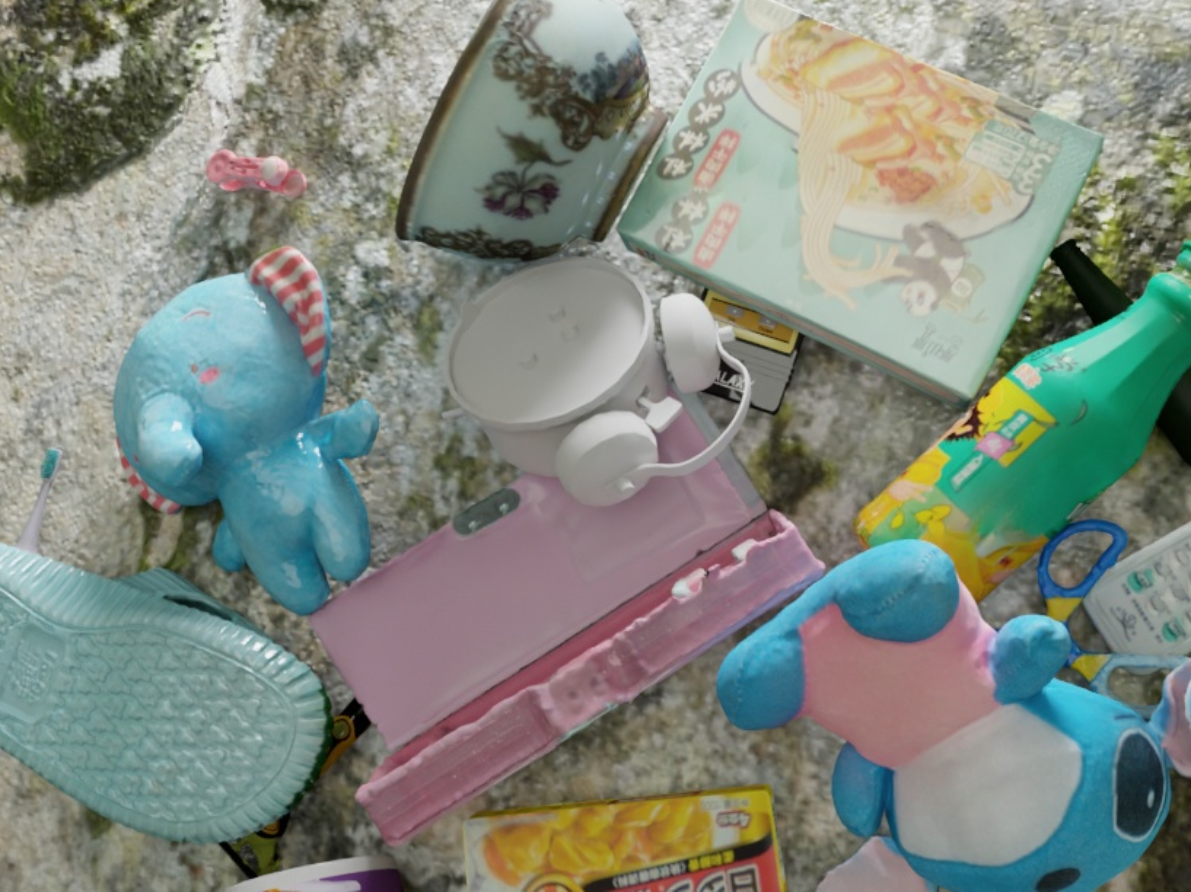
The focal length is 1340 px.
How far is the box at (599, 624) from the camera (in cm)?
63.3
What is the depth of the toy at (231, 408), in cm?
67.4
